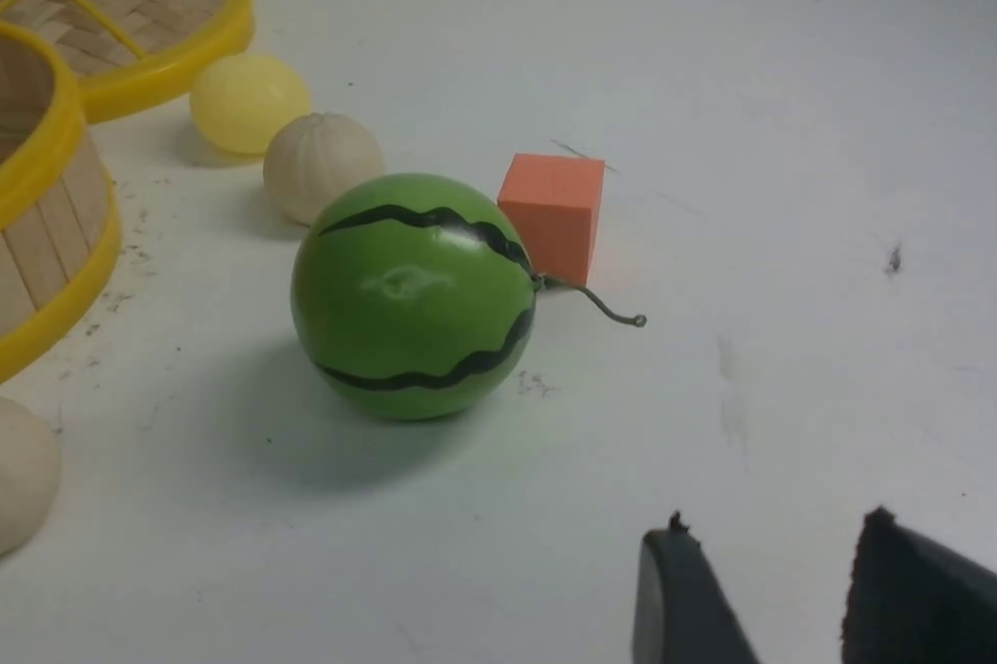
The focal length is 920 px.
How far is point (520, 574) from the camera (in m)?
0.25
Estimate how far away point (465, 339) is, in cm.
25.6
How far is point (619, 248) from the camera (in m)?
0.35
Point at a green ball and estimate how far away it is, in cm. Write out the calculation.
Position in the image: (413, 296)
Edges: (334, 200), (493, 389)
Span in the image = √((493 - 334)² + (389 - 200)²) = 247 px
Real span ≈ 7.2 cm
Distance = focal length × real span / span in the image = 920 × 7.2 / 247 = 26.8 cm
